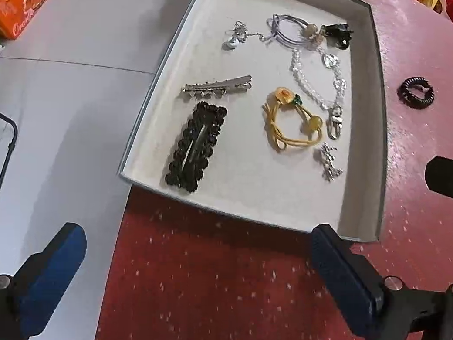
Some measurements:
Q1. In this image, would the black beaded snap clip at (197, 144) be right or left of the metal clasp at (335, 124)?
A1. Left.

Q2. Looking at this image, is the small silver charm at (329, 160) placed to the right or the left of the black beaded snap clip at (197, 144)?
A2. Right.

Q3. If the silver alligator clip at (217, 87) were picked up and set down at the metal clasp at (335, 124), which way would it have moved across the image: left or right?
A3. Right.

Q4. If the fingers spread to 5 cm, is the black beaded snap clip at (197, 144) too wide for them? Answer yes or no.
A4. No.

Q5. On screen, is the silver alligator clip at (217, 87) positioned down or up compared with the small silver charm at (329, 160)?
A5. Up.

